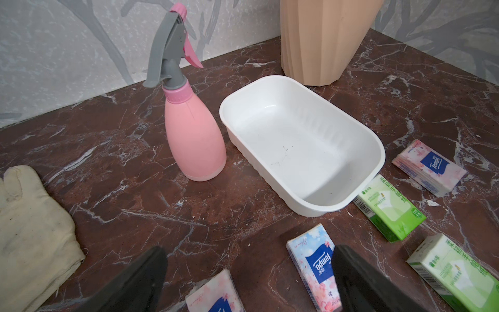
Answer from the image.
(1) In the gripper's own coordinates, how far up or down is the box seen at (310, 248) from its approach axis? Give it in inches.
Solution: down 4.0 in
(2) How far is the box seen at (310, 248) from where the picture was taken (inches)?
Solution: 8.3 in
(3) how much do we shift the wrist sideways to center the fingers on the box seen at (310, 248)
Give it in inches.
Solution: right 3.0 in
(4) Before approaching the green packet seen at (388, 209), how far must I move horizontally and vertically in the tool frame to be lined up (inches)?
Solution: right 7.4 in / down 3.1 in
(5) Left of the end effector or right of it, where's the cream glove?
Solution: left
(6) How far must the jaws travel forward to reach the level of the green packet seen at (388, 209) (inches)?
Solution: 4.5 in
